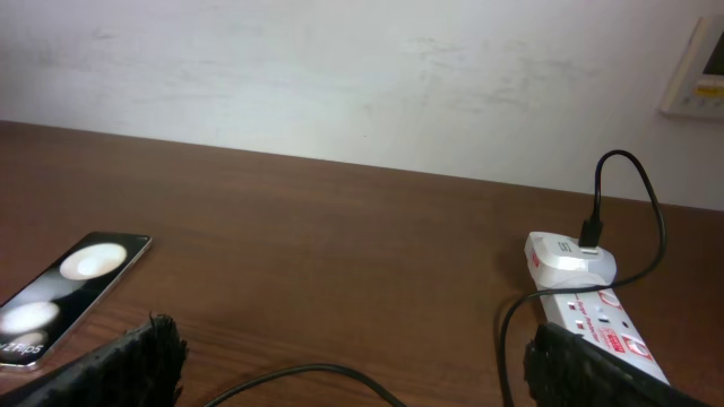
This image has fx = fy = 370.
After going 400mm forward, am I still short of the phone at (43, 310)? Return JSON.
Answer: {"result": false}
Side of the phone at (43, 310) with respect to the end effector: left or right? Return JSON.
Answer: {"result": "left"}
